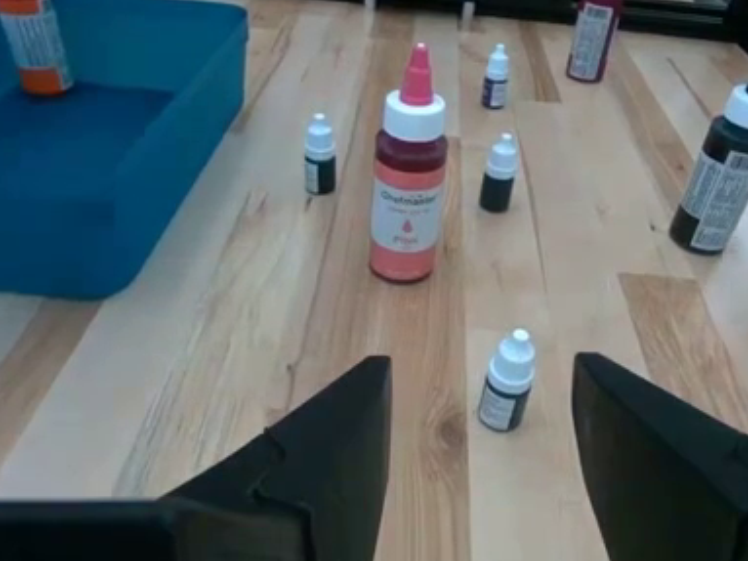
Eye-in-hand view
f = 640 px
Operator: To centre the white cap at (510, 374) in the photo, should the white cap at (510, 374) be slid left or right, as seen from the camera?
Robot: left
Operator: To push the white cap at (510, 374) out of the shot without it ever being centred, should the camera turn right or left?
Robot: left
